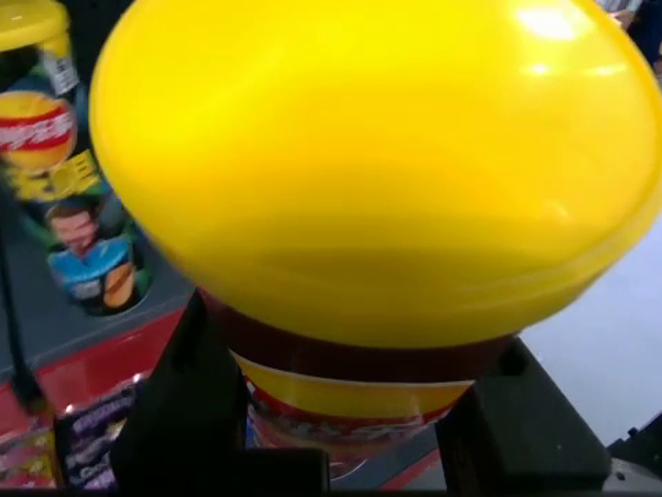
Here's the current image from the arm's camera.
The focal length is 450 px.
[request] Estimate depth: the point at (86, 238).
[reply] That's 11.3 in.
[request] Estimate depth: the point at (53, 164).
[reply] That's 9.8 in.
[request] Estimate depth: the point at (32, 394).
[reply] That's 12.0 in.
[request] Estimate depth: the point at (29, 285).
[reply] That's 13.8 in.
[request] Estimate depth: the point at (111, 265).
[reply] That's 12.1 in.
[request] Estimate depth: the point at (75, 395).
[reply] That's 12.3 in.
